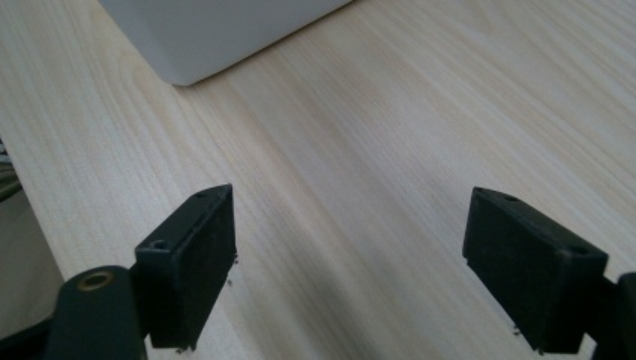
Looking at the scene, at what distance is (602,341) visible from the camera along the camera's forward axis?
6.2 centimetres

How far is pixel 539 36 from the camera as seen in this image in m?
0.180

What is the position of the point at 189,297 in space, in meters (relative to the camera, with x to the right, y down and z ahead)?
(-0.027, 0.025, 0.069)

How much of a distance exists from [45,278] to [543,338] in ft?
0.585

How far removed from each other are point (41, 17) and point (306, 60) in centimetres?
15.5

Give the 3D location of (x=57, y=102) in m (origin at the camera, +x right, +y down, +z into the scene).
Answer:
(-0.133, -0.040, 0.166)

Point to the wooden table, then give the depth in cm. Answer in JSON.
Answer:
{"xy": [360, 150], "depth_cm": 15.7}

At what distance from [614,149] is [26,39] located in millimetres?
313

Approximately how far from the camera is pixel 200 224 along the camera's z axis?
0.075 meters

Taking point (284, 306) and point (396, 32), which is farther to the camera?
point (396, 32)

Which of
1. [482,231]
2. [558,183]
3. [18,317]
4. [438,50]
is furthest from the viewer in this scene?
[438,50]

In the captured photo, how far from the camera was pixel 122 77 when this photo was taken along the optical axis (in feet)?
0.561

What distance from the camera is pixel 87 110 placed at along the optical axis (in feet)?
0.539

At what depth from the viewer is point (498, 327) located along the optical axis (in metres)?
0.130

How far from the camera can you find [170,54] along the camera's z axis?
13.7cm

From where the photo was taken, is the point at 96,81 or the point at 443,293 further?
the point at 96,81

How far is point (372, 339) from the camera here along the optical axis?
12.9 cm

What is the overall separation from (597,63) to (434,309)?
0.159 meters
